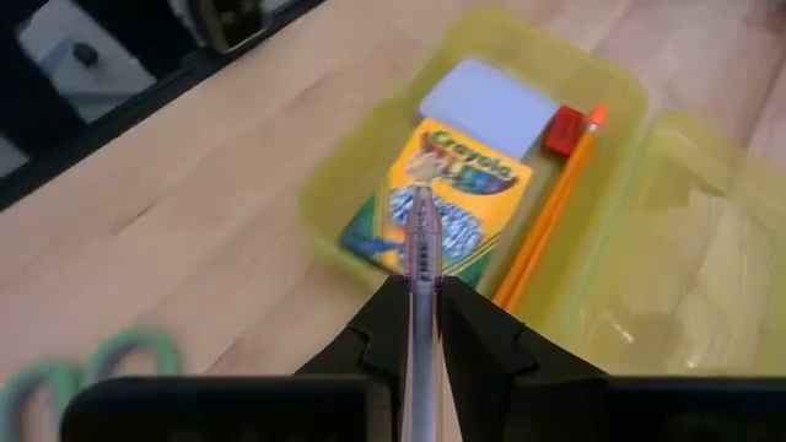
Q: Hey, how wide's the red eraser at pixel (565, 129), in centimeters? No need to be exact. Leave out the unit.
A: 2
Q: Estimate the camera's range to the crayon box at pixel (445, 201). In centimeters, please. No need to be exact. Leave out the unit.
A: 22
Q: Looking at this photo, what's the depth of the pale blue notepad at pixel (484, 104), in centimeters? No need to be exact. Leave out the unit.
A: 27
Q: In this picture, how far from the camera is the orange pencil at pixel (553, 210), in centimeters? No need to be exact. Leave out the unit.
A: 25
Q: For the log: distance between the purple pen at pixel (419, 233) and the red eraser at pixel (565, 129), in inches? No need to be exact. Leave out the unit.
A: 8
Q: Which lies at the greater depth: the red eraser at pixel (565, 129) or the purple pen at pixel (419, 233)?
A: red eraser
